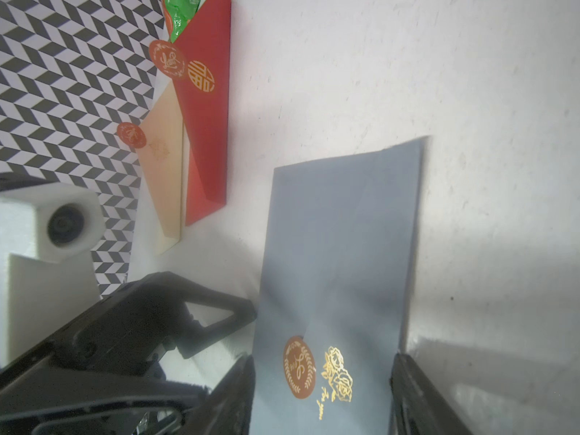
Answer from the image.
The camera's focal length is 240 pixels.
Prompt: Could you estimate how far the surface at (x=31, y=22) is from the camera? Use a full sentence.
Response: The z-distance from the camera to the surface at (x=31, y=22) is 0.472 metres.

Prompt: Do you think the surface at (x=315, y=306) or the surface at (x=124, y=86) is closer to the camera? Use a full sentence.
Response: Measured from the camera, the closer of the surface at (x=315, y=306) and the surface at (x=124, y=86) is the surface at (x=315, y=306).

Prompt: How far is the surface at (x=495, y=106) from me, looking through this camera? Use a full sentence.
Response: Measured from the camera, the surface at (x=495, y=106) is 0.077 metres away.

